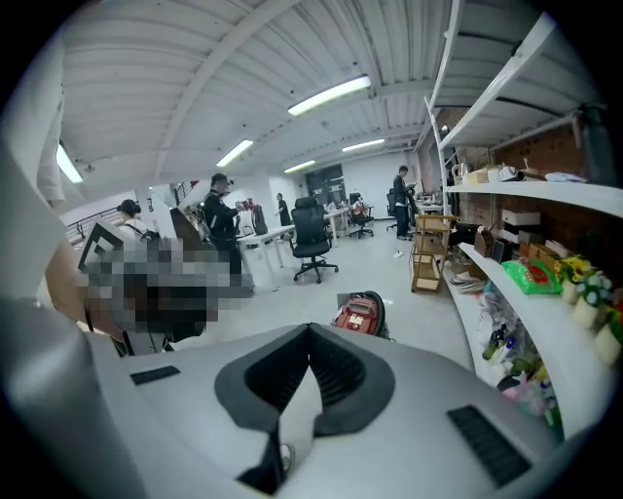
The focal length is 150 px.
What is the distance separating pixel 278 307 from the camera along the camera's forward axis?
161.0 cm

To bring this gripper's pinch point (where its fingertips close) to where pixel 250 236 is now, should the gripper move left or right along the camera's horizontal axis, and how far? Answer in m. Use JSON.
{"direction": "left", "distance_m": 0.849}

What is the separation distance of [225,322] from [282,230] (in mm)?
1395

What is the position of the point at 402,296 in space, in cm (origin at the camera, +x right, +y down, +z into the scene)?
(94.7, 45.1, 133.5)

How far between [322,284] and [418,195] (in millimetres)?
3307

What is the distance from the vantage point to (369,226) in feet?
14.803

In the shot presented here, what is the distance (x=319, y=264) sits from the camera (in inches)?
87.01

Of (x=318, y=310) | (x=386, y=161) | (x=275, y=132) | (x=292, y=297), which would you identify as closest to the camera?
(x=318, y=310)

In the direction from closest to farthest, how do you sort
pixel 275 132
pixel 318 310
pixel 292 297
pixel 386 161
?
pixel 318 310 < pixel 292 297 < pixel 275 132 < pixel 386 161

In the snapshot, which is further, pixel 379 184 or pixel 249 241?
pixel 379 184

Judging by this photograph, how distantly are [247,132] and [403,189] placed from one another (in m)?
3.503

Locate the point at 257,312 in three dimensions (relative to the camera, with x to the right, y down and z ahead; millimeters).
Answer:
(-600, 684, 1576)

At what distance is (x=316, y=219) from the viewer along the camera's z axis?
2221 millimetres

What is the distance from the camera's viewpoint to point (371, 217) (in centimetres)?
365.8

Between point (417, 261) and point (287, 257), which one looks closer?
point (417, 261)

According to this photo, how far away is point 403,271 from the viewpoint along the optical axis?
1770 millimetres

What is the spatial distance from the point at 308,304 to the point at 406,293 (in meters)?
1.061

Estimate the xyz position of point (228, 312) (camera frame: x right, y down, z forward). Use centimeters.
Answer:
(-102.8, 75.2, 165.2)

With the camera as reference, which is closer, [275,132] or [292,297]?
[292,297]

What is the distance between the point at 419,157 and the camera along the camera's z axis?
386.5 cm

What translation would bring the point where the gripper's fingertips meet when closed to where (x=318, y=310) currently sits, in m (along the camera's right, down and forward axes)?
(0.098, 0.536, 1.342)

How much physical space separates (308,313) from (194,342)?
1263 millimetres

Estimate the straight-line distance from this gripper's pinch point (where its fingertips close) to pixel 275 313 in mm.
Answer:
1583

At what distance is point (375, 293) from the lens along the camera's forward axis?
817 mm

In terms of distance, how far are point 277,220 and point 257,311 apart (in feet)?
12.991

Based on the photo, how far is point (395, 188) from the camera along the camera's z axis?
2.760m

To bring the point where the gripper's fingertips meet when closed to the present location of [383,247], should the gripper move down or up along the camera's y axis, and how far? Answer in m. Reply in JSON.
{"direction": "up", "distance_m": 0.165}
